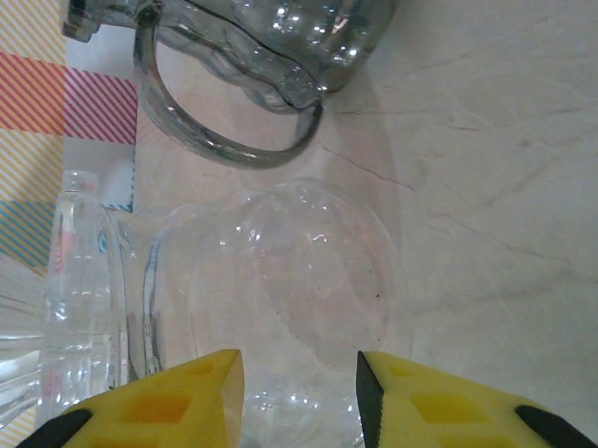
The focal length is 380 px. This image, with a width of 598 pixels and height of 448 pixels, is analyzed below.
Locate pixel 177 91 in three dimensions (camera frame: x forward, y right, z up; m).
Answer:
(0.341, -0.111, 0.121)

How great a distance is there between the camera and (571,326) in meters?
0.095

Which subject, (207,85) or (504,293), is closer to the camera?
(504,293)

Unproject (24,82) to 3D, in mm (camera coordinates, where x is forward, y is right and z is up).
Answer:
(452, -334, 172)

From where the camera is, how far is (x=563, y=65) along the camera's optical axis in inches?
3.81

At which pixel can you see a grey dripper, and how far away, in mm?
[271,44], 129 mm

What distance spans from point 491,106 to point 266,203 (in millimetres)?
126

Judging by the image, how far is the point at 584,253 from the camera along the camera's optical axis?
0.304ft

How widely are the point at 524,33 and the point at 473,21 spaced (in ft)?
0.057

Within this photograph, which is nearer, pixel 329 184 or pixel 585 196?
pixel 585 196

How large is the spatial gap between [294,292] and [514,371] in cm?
10.3

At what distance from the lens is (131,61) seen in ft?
1.694

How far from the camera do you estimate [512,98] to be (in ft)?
0.351

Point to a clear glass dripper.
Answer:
[290, 283]

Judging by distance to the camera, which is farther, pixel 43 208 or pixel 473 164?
pixel 43 208

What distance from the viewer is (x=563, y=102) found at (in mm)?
97

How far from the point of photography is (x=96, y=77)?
19.47 inches

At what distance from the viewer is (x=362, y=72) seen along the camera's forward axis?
0.154 m

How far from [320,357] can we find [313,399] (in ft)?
0.072
